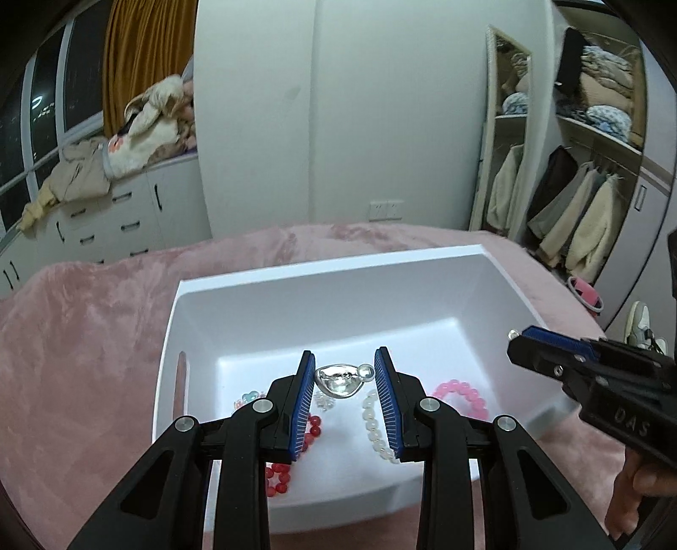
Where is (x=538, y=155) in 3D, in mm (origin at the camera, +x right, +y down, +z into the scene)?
(1190, -815, 1058)

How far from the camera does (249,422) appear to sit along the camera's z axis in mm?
69

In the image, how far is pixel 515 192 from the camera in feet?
4.409

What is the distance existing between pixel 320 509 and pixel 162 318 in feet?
0.906

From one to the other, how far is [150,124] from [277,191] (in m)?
0.716

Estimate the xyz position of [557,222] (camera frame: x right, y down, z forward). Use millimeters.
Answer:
(1268, -402, 1083)

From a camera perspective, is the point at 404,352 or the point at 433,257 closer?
the point at 433,257

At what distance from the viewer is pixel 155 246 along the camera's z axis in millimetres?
1120

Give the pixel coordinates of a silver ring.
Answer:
(338, 379)

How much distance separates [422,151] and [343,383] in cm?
113.2

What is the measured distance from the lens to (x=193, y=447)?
5.6 centimetres

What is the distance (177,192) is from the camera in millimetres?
990

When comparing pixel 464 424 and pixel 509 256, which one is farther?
pixel 509 256

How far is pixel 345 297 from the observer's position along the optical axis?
8.85 inches

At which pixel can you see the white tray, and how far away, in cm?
(292,270), 20.0 cm

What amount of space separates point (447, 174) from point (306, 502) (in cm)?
128.3

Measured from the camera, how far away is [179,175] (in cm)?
94.1

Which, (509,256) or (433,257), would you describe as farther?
(509,256)

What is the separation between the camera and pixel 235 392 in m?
0.223
